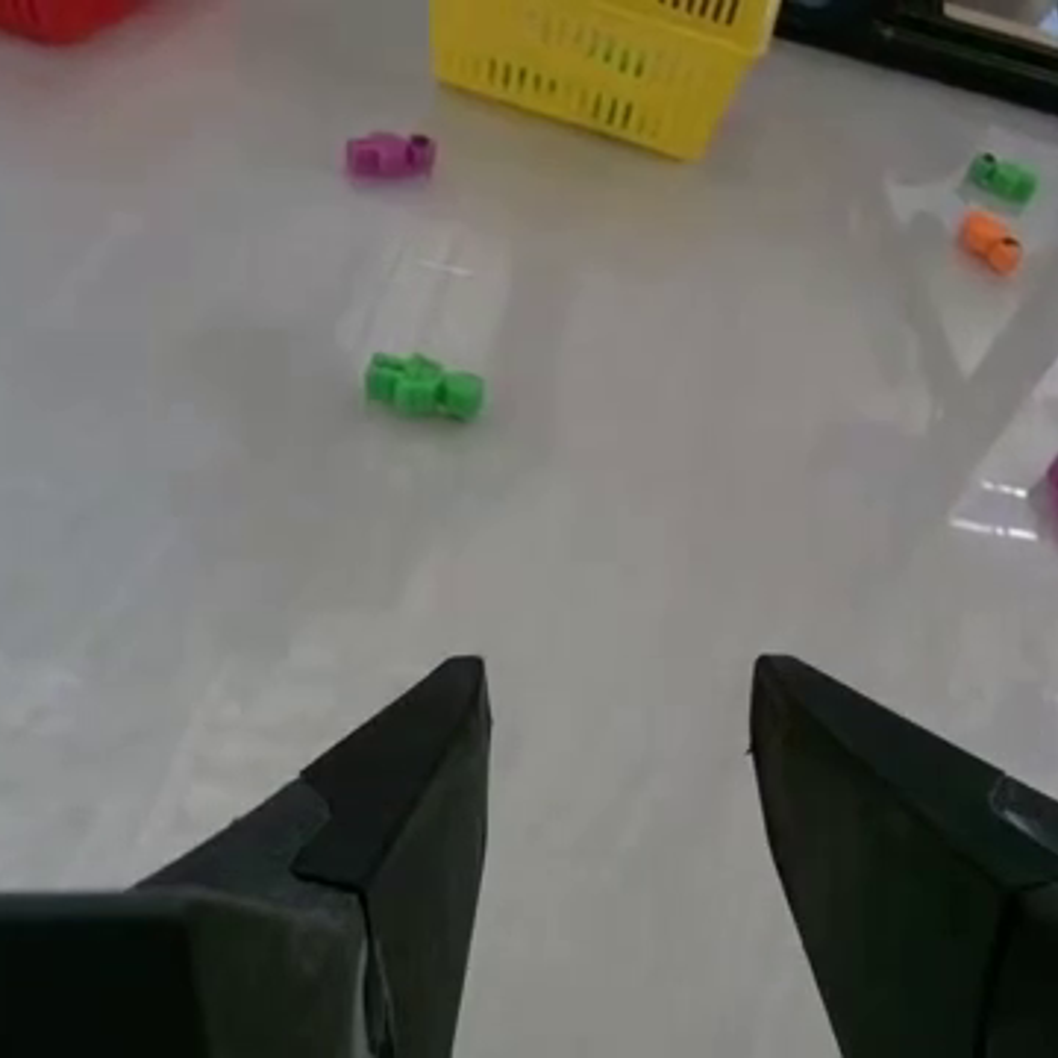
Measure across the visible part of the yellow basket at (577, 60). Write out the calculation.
Real span ≈ 13.0 cm
Edge pixels: (439, 79), (739, 79)
Apparent span = 739 − 439 = 300 px
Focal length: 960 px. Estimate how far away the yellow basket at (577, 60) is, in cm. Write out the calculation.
Distance = focal length × real span / apparent span = 960 × 13.0 / 300 = 41.6 cm
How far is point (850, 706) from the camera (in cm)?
9.0
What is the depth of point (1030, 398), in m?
0.356
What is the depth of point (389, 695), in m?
0.209
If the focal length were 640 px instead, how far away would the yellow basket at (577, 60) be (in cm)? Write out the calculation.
Distance = focal length × real span / apparent span = 640 × 13.0 / 300 = 27.7 cm
